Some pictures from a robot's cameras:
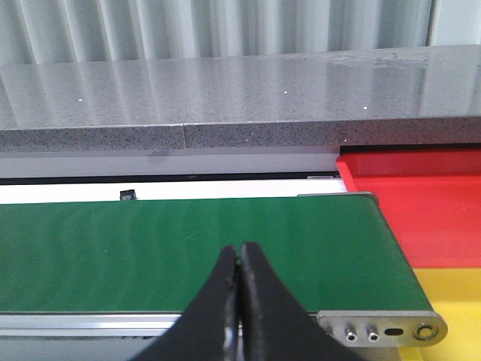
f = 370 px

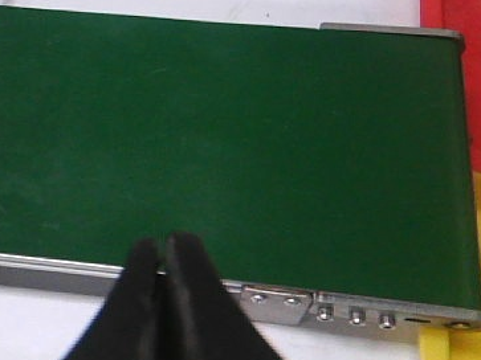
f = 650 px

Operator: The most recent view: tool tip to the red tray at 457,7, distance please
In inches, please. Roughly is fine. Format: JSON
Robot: {"estimate_in": 16}
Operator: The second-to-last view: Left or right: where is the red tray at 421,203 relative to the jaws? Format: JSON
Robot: {"estimate": "right"}
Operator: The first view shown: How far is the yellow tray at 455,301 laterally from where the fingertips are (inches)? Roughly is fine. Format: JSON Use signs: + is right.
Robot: {"right_in": 7}
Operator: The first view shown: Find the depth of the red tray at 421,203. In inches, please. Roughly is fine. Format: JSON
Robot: {"estimate_in": 19}
